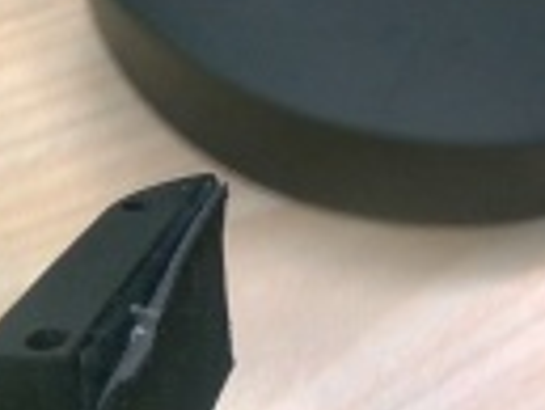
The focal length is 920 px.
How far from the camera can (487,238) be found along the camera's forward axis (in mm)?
168

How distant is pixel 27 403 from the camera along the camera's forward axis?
0.072 metres

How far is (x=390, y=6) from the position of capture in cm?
19.4

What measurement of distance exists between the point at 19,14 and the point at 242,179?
0.060 m

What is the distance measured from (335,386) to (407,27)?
0.078 metres

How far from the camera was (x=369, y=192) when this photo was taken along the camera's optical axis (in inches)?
6.36

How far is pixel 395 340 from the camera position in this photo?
0.159 metres

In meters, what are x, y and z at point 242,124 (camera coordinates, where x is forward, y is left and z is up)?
(0.159, 0.004, 0.014)

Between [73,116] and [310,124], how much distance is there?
0.185 ft

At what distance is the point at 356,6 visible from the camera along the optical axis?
194 millimetres

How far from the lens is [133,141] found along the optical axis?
7.10 inches

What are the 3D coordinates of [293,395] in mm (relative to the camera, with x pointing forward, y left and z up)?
(156, -4, -32)

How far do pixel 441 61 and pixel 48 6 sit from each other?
81 millimetres

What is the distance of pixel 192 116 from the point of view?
16.9cm

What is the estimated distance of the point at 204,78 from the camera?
6.05 inches

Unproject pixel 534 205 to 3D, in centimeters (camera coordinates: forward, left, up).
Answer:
(16.3, -4.8, 0.0)

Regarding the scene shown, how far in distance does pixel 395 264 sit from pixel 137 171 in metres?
0.051

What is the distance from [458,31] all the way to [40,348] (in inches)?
5.45
